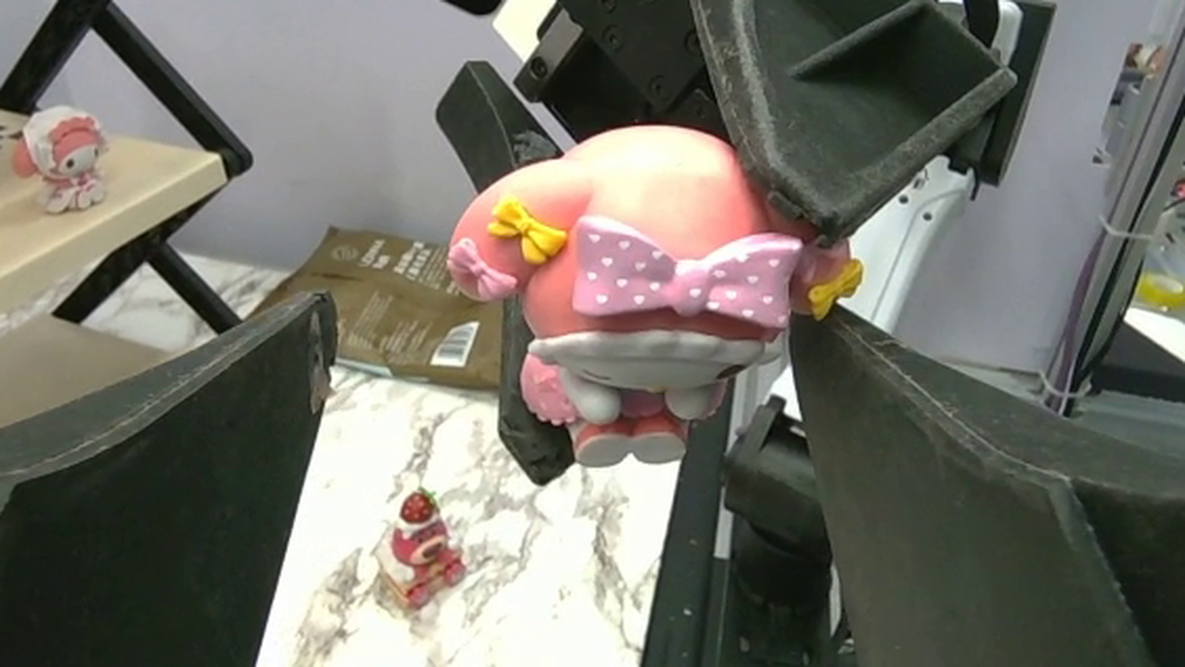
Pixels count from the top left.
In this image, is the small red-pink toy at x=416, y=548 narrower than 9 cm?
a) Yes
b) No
a) Yes
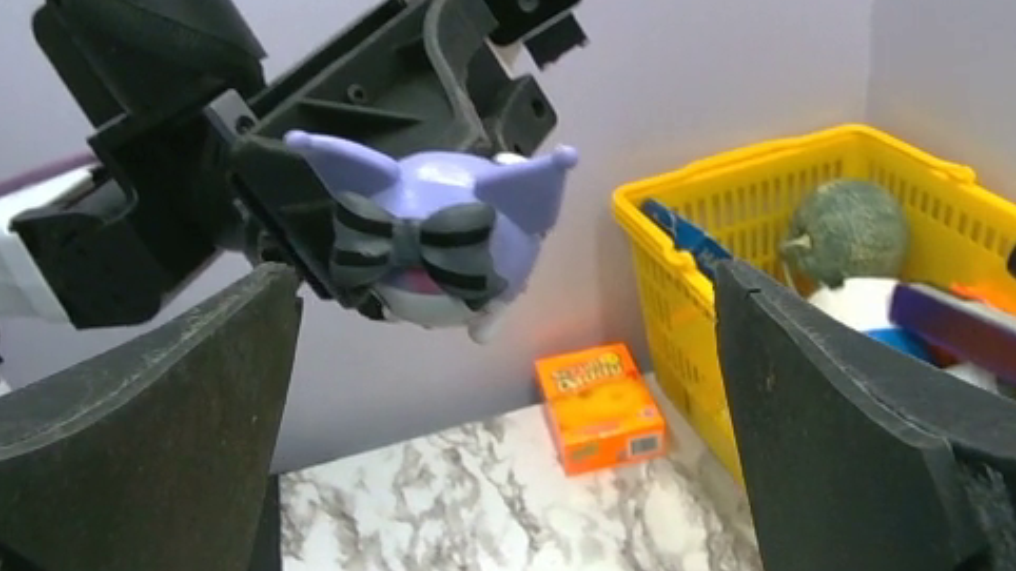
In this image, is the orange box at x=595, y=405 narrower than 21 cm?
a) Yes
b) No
a) Yes
